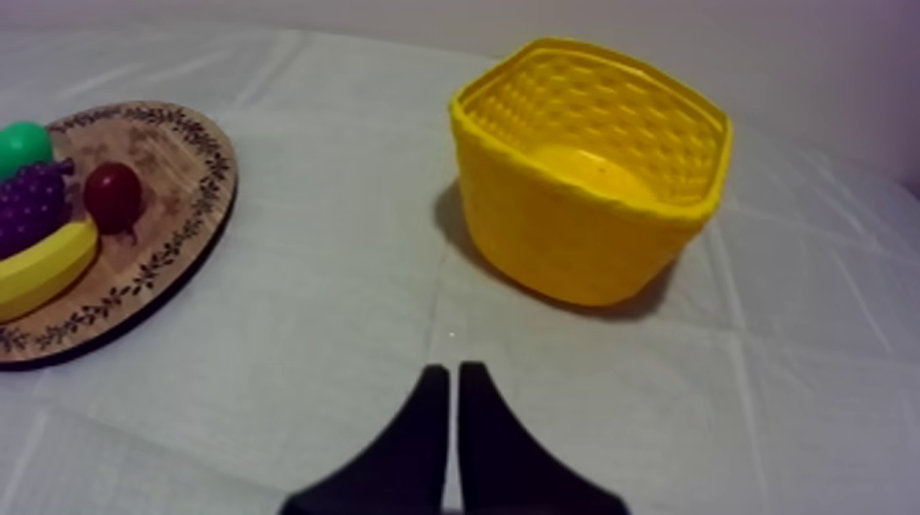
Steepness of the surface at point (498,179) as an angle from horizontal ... 83°
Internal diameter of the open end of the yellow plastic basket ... 216 mm
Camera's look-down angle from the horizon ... 45°
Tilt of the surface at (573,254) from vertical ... 7°
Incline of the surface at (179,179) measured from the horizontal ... 13°
